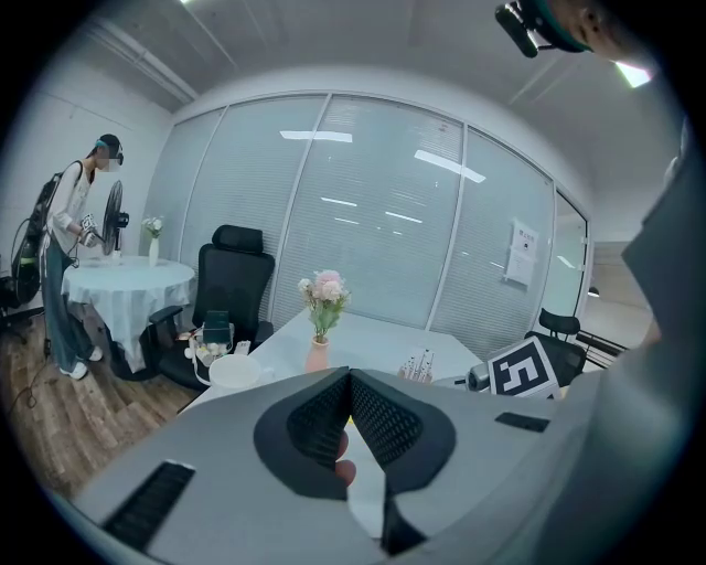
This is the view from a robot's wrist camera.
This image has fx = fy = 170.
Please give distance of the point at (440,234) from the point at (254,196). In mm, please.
1353mm.
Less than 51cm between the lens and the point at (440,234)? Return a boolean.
False
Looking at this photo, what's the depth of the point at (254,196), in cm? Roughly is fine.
105cm.
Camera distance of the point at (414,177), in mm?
975mm.
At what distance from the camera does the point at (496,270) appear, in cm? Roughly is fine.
103cm.
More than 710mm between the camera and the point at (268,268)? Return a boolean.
True
